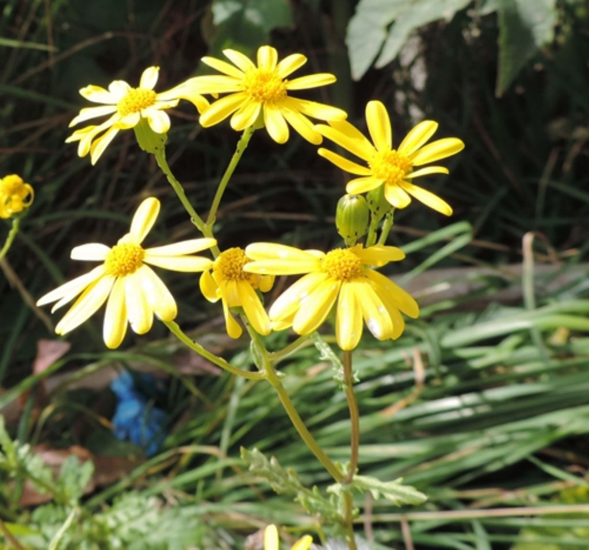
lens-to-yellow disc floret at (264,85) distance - 20.5 cm
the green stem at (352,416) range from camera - 20.0 cm
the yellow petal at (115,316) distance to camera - 18.2 cm
